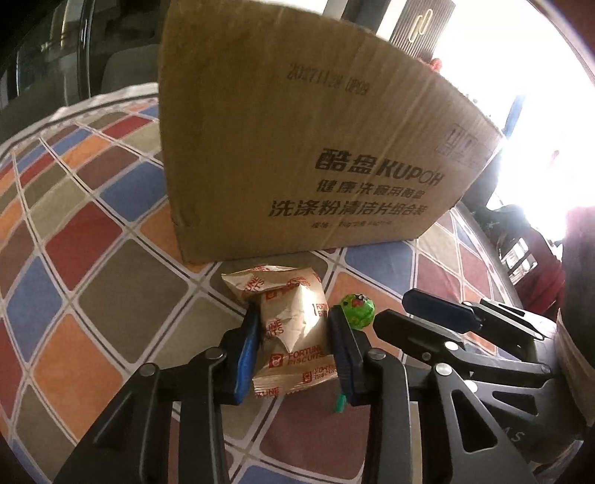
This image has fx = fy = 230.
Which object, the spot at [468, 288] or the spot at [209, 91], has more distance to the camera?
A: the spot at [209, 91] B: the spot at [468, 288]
B: the spot at [468, 288]
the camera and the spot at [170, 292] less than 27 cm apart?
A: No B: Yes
B: Yes
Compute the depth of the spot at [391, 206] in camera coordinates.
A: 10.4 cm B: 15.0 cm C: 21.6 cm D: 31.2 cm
B: 15.0 cm
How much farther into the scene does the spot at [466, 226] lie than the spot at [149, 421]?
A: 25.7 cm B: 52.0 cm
A: 25.7 cm
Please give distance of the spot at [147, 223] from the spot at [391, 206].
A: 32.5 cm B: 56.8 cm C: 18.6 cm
C: 18.6 cm
